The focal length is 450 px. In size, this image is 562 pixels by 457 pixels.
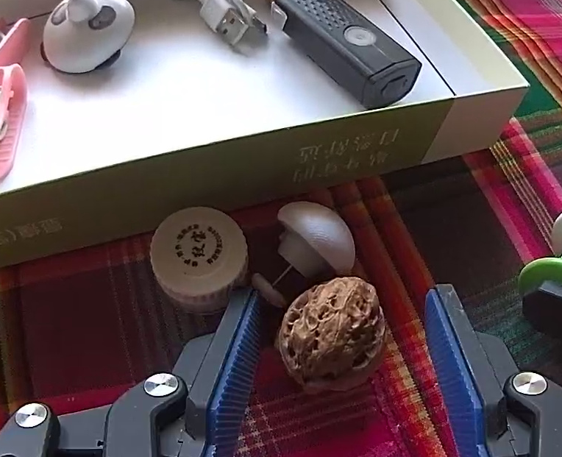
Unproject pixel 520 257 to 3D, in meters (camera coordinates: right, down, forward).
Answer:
(0.084, 0.012, 0.144)

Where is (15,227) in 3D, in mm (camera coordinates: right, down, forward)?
(-76, 2, 114)

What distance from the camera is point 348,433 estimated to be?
11.5 cm

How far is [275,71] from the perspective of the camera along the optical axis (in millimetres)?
179

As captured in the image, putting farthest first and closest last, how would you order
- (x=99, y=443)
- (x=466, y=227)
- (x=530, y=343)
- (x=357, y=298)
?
(x=466, y=227), (x=530, y=343), (x=357, y=298), (x=99, y=443)

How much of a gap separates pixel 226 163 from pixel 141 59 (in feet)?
0.299

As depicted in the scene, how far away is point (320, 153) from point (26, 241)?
0.304 feet

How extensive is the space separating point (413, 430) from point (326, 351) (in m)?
0.042

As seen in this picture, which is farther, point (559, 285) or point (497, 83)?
point (497, 83)

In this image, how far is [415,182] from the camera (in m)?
0.157

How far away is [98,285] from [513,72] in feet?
0.518

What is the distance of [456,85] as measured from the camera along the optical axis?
0.577 feet

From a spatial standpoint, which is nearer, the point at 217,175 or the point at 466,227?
the point at 217,175

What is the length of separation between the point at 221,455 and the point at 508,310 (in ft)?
0.341

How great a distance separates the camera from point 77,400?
11.4cm

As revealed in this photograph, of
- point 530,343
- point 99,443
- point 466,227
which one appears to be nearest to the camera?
point 99,443

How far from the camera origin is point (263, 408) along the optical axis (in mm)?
117

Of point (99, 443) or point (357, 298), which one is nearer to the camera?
point (99, 443)

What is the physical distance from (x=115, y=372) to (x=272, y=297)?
51mm

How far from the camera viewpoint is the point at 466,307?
135mm

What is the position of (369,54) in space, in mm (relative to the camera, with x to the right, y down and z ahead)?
(32, -64, 155)

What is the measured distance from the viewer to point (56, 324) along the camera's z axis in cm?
12.4

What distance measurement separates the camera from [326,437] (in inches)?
4.49
